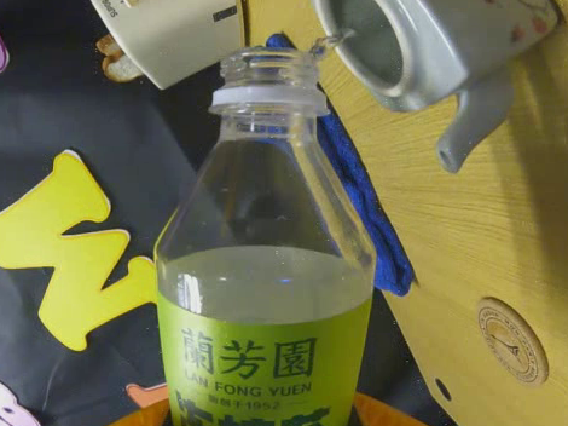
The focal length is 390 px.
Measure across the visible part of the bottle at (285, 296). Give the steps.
Real size ≈ 5.4 cm
Endpoints: (158, 296), (371, 296)
Apparent size = 371 - 158 = 213 px
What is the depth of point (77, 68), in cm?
53.2
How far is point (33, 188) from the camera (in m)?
0.574
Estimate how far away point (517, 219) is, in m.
0.195
